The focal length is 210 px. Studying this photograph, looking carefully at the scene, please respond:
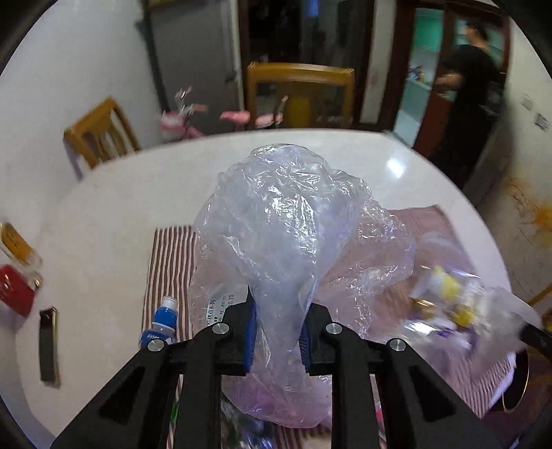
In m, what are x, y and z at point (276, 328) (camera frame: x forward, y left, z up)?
(0.097, -0.001, -0.046)

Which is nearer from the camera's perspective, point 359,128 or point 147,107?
point 147,107

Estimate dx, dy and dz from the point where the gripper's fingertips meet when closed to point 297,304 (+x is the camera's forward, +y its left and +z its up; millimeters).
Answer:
(-35, -11, 1)

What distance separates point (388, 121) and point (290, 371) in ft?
10.600

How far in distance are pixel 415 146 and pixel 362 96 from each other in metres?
0.969

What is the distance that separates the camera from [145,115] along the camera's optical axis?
1124mm

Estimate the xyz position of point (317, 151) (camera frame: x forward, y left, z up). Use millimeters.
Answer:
(514, -109, 211)

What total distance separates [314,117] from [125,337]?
89.4cm

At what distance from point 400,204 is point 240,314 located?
43.0 cm

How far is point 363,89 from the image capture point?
80.97 inches

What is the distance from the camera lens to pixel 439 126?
138.0 cm

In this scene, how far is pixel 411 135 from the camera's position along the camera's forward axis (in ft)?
7.994

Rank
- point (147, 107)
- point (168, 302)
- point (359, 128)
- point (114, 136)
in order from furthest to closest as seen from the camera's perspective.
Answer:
point (359, 128), point (147, 107), point (114, 136), point (168, 302)

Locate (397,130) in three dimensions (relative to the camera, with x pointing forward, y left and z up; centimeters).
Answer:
(250.6, -181.2, 153.4)

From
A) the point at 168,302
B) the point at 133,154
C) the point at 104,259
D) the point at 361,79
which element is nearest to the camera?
the point at 168,302

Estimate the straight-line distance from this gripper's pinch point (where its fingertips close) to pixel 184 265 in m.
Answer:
0.228

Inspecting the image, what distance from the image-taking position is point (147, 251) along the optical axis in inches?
12.78

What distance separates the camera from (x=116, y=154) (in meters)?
0.768

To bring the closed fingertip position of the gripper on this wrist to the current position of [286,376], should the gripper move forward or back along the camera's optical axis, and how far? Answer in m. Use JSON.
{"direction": "back", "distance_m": 0.031}

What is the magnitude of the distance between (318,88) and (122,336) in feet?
3.009

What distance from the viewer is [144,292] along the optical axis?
27.8 centimetres

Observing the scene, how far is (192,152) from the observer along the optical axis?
525 millimetres

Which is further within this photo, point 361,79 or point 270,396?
point 361,79

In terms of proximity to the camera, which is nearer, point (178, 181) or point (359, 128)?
point (178, 181)

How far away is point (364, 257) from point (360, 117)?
116.01 inches

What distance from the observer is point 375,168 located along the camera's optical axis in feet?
1.566

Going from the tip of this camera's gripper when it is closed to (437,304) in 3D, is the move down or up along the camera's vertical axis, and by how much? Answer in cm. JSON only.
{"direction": "down", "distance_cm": 6.4}
